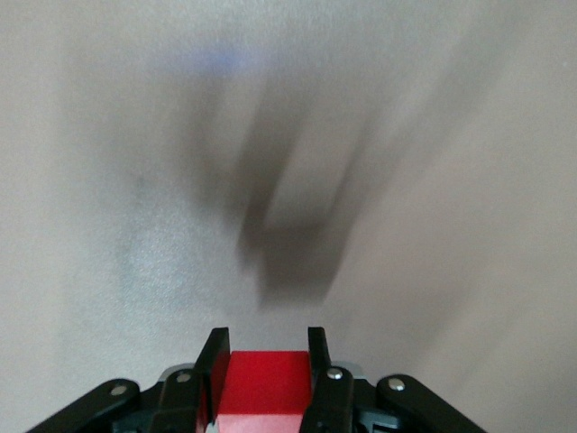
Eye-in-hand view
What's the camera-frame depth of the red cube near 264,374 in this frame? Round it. About 0.14m from the camera.
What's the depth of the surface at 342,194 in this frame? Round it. About 0.17m from the camera.
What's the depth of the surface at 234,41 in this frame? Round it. About 0.13m from the camera.
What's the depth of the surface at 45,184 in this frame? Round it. About 0.15m from the camera.
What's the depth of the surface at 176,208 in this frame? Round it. About 0.16m from the camera.
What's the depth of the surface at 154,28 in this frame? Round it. About 0.13m from the camera.
